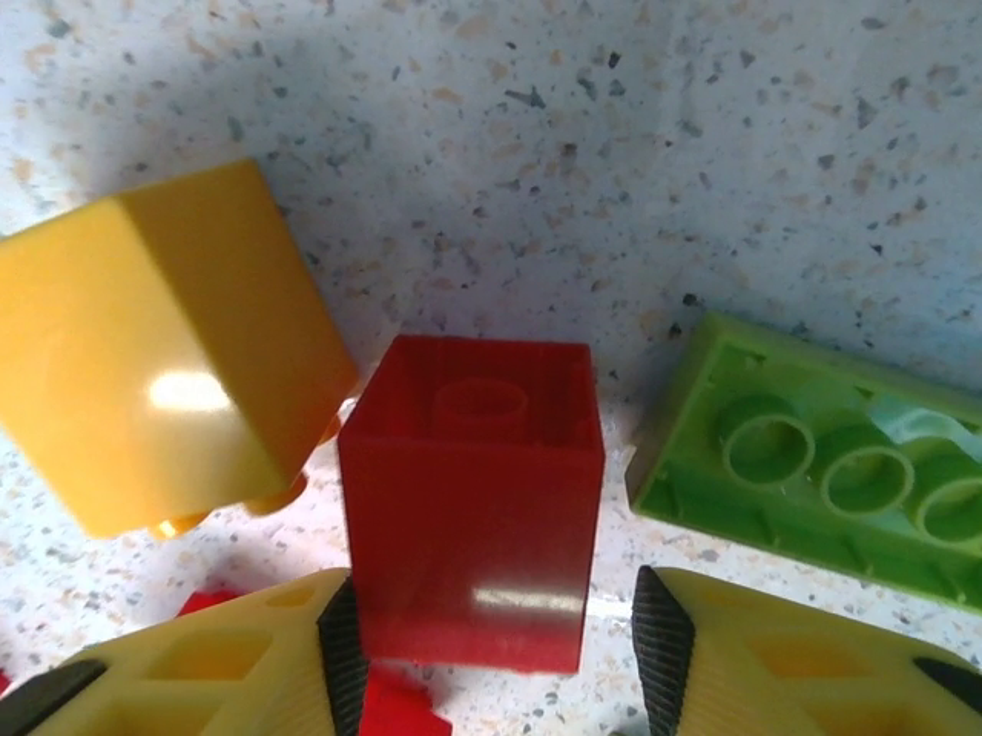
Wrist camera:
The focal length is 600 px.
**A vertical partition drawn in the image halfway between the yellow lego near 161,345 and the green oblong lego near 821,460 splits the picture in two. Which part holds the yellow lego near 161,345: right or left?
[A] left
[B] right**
A

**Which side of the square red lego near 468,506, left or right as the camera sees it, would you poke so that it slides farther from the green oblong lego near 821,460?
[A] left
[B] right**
B

